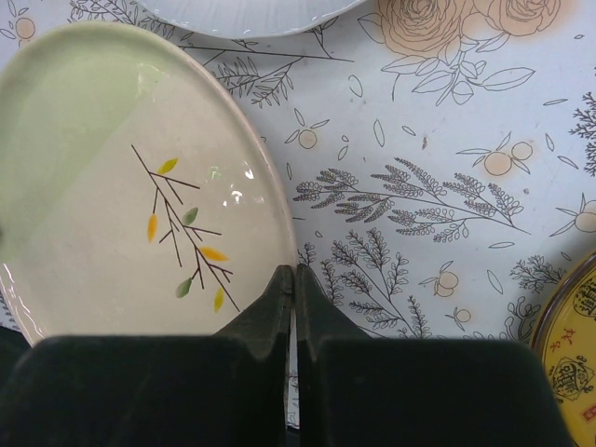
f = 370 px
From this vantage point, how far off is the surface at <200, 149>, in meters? about 0.152m
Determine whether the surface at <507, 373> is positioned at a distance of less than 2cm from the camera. nope
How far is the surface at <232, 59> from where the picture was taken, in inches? about 7.2in
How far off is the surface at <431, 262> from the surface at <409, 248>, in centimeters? about 1.3cm
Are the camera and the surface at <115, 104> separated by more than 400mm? nope
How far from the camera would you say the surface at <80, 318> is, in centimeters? about 20.8cm
